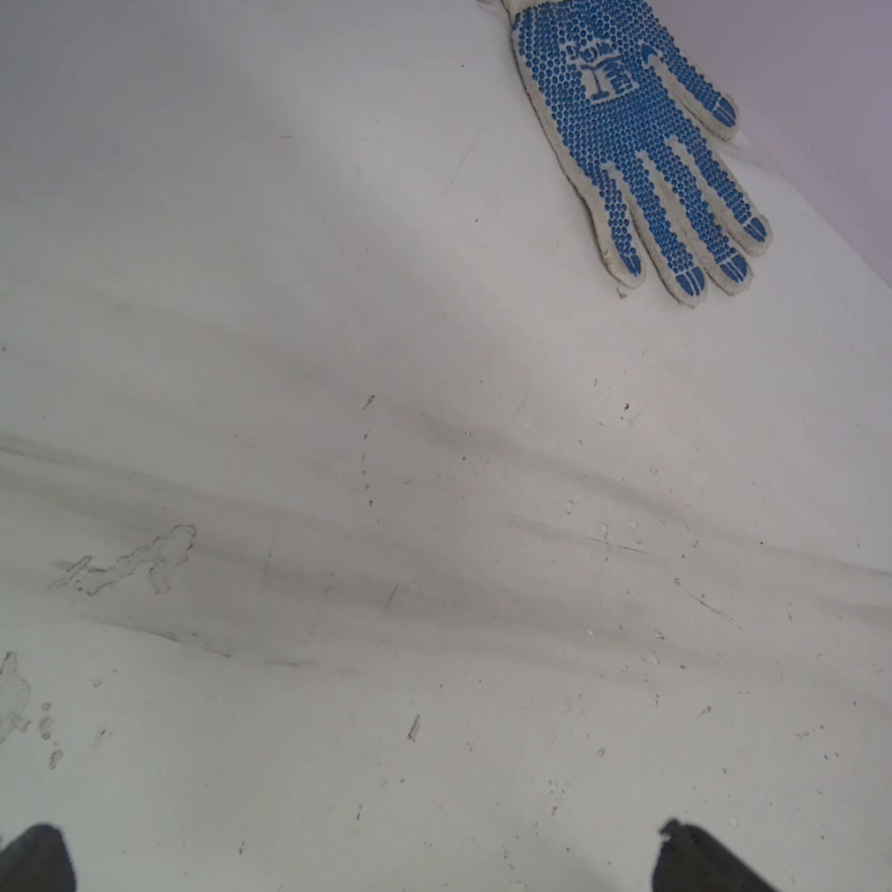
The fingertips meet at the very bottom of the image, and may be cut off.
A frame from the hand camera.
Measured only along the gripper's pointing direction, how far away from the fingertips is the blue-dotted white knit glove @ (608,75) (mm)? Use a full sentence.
The forward offset of the blue-dotted white knit glove @ (608,75) from the gripper's fingertips along the gripper's axis is 334 millimetres.
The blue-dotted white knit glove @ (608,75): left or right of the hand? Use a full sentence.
To grasp the blue-dotted white knit glove @ (608,75), the jaws have to slide right.
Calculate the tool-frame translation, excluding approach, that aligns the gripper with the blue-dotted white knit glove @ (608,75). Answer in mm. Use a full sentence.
To center the blue-dotted white knit glove @ (608,75) on the tool axis, the gripper moves 130 millimetres to the right and 145 millimetres up.
